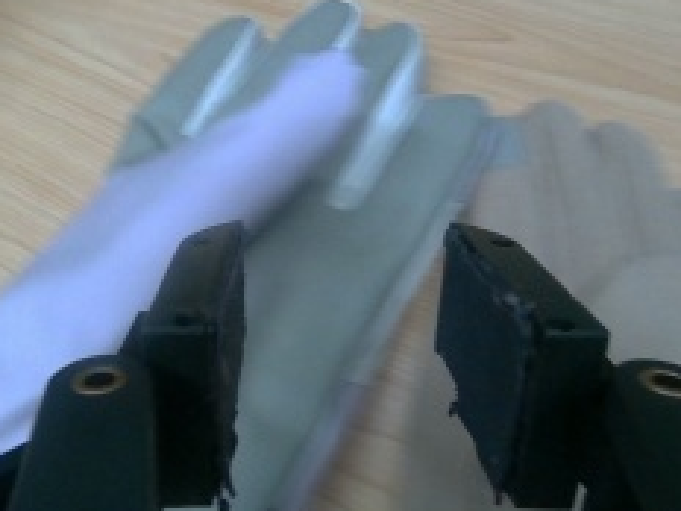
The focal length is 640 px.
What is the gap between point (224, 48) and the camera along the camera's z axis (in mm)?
225

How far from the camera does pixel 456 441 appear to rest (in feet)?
0.56

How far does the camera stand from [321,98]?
0.17 m

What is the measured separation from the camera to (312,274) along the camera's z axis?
17.3 cm

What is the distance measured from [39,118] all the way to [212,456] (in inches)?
8.62

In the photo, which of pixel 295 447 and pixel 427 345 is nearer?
pixel 295 447

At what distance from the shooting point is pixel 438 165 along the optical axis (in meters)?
0.19

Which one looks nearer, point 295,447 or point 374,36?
point 295,447

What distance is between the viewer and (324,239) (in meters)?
0.18

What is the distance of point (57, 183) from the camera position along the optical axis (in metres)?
0.22

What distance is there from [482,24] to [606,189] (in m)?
0.10

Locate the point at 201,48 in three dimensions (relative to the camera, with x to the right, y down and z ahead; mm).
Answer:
(-51, -75, 227)

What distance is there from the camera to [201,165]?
0.518 ft

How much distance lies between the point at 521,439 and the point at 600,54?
0.674 feet

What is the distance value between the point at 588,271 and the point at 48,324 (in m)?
0.14

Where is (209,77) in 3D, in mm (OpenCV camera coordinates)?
(-45, -61, 216)

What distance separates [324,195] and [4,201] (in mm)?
121

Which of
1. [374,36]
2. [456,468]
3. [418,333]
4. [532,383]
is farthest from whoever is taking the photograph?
[374,36]

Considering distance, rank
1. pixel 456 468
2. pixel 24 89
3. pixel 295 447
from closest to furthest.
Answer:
pixel 295 447, pixel 456 468, pixel 24 89

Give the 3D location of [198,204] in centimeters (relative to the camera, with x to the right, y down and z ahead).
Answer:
(-3.6, -1.3, 15.6)

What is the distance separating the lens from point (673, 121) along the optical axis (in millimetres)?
225

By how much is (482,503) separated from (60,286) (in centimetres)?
11.8

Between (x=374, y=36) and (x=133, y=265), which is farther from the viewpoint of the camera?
(x=374, y=36)
